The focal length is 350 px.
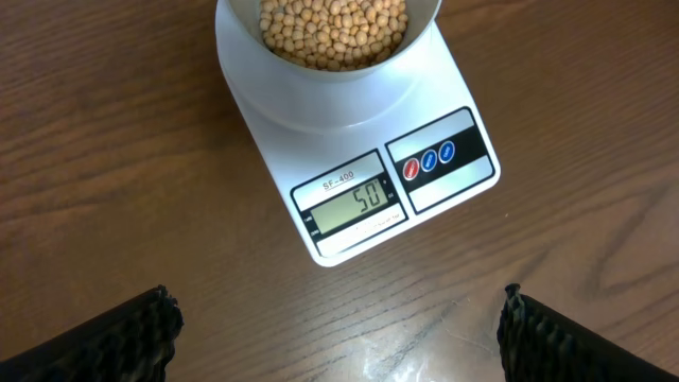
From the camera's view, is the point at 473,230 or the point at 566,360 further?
the point at 473,230

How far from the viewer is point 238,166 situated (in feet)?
0.834

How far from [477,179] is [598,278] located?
13.1cm

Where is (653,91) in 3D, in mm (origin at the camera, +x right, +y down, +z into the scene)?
(254, -82, 280)

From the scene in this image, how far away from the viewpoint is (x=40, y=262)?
0.792 feet

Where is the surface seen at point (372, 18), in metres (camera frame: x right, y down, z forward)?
(0.018, -0.105, 0.209)

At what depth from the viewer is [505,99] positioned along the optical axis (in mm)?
271

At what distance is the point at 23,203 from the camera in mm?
243

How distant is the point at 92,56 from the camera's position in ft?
0.823

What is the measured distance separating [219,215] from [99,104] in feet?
0.393

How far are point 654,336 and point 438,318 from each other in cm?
17.5

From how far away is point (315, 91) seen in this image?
0.215 metres

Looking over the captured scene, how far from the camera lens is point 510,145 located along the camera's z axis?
26.9cm

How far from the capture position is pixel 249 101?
0.718ft

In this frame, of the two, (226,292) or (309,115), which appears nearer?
(309,115)

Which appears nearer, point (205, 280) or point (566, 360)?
point (566, 360)

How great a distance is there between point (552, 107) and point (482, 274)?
0.144 metres

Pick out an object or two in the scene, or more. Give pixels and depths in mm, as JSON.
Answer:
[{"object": "bowl", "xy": [424, 27], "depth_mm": 181}]
